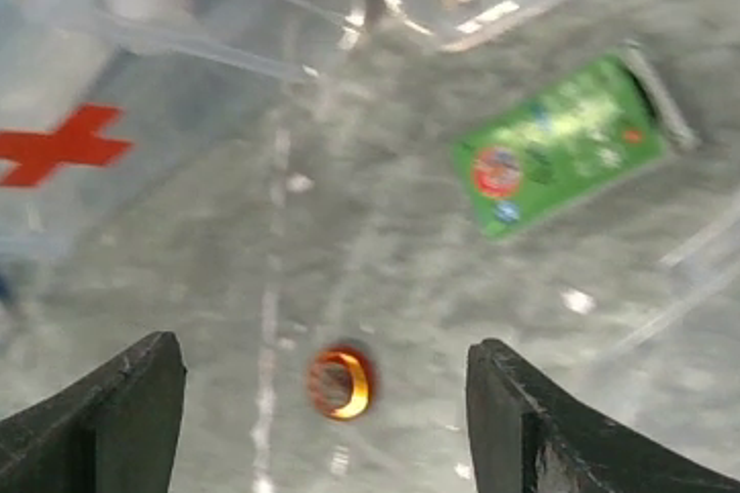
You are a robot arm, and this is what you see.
closest between the red cross and the green packet: The green packet.
